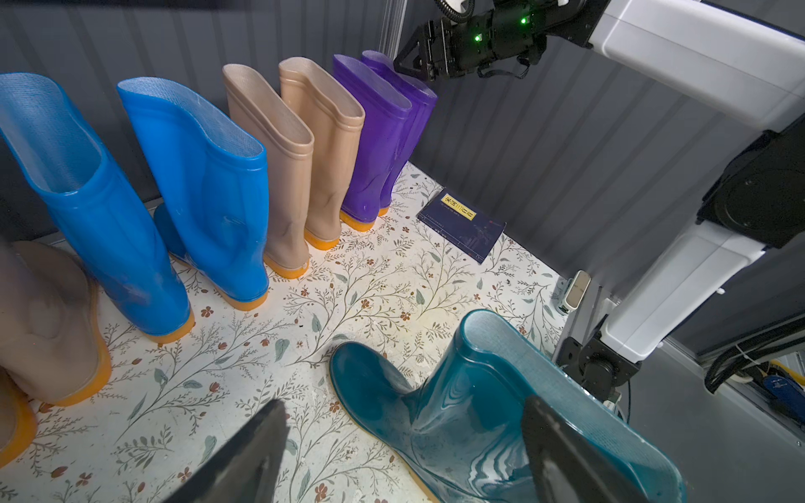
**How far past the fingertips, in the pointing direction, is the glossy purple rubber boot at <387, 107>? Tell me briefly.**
398 mm more.

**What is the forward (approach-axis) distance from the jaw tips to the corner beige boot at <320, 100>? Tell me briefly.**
Around 360 mm to go.

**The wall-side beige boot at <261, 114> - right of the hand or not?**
nope

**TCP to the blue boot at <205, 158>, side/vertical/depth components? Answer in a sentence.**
I'd say 197 mm to the left, 38 mm up and 228 mm forward.

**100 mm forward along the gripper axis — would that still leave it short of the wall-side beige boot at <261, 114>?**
yep

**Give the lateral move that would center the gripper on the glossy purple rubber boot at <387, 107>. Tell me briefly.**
Approximately 22 mm to the left.

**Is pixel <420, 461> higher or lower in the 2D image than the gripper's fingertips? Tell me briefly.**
In the 2D image, pixel <420, 461> appears lower than the gripper's fingertips.

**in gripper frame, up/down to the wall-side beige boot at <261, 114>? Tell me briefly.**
That's 74 mm up, gripper frame.

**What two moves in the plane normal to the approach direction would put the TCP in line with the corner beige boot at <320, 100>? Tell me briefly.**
110 mm to the left and 86 mm up.

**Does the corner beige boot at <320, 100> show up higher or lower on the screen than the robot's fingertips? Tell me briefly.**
The corner beige boot at <320, 100> is higher in the shot.

